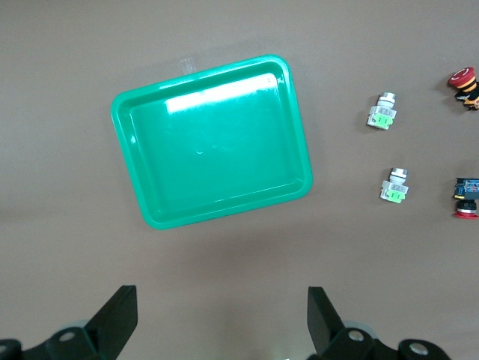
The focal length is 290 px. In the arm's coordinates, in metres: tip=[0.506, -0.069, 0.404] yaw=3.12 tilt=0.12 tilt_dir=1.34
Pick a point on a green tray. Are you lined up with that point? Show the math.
Green tray: at (212, 139)
Where the gripper would land: (241, 172)
Offset right in the image ≈ -0.055 m
Offset up in the image ≈ 0.066 m
Image right, in the arm's axes = (cos(yaw), sin(yaw)) = (cos(3.12), sin(3.12)) = (-1.000, 0.022)
Image up, in the arm's axes = (-sin(yaw), cos(yaw)) = (-0.022, -1.000)
Move = offset right · image right + offset up · image up = -0.055 · (-1.000, 0.022) + 0.066 · (-0.022, -1.000) = (0.054, -0.067) m
Target = tip + move = (0.506, -0.069) + (0.054, -0.067) = (0.560, -0.136) m
Length of the move = √(0.054² + (-0.067)²) = 0.086 m
Lined up (within 0.02 m)? 0.086 ≥ 0.02, so no
